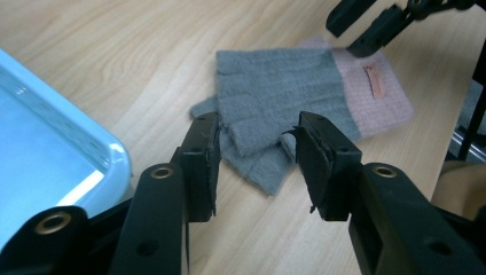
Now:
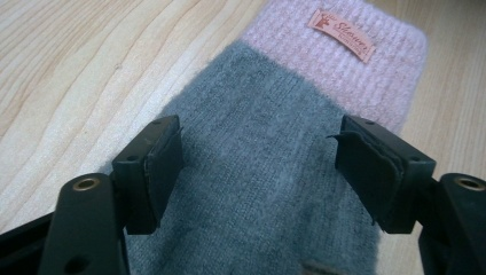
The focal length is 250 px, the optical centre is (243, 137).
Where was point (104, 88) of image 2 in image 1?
[203, 63]
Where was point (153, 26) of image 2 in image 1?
[230, 32]
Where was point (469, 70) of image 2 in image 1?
[420, 87]
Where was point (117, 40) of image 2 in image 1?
[209, 37]
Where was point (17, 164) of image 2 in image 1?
[158, 95]
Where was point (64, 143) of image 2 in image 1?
[182, 89]
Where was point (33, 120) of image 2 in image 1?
[165, 74]
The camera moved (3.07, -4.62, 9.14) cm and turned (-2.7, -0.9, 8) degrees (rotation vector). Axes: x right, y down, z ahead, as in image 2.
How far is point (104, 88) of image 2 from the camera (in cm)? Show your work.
In image 1: (203, 63)
Lens distortion: small
Without the rotation = (203, 63) rotated by (2.7, 0.9, -8) degrees = (196, 56)
Shift in x = 196 − 104 = 92 px
Pixels from centre = 196 − 243 = -47 px
Depth = (focal length × move right − pixels from centre × move ahead) / shift = (250 × 3.07 − (-47) × 9.14) / 92 = (767.5 − (-429.58)) / 92 = 1197.08 / 92 = 13.0 cm
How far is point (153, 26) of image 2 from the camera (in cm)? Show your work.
In image 1: (230, 32)
Lens distortion: small
Without the rotation = (230, 32) rotated by (2.7, 0.9, -8) degrees = (218, 21)
Shift in x = 218 − 153 = 65 px
Pixels from centre = 218 − 243 = -25 px
Depth = (focal length × move right − pixels from centre × move ahead) / shift = (250 × 3.07 − (-25) × 9.14) / 65 = (767.5 − (-228.5)) / 65 = 996 / 65 = 15.3 cm
